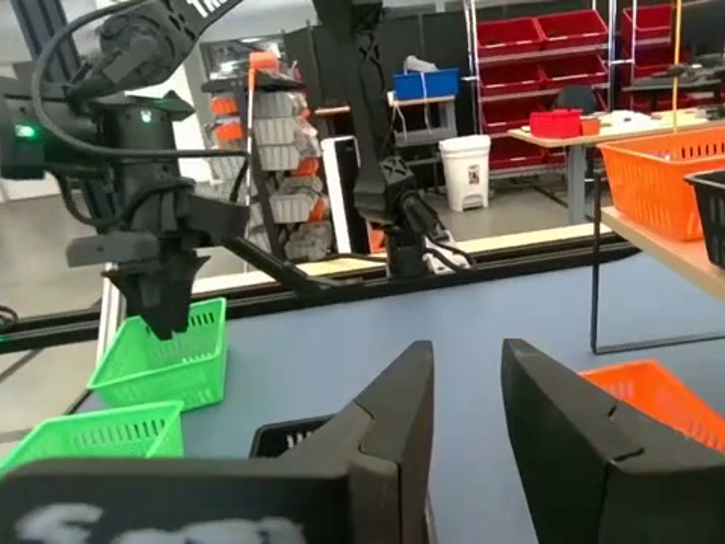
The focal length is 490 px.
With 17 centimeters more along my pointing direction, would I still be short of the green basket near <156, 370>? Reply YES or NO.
YES
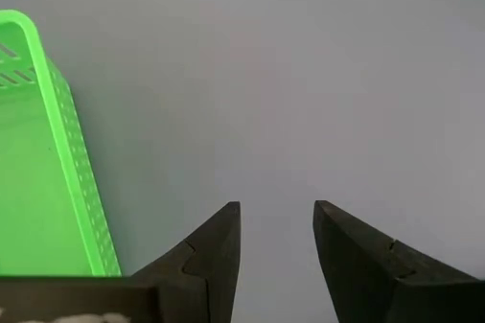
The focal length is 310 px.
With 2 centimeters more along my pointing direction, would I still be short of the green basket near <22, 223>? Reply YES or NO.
YES
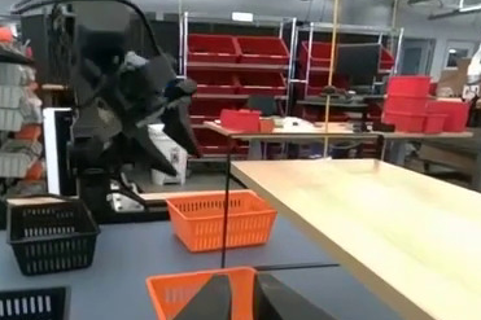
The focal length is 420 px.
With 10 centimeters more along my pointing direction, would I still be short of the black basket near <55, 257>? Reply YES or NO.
YES
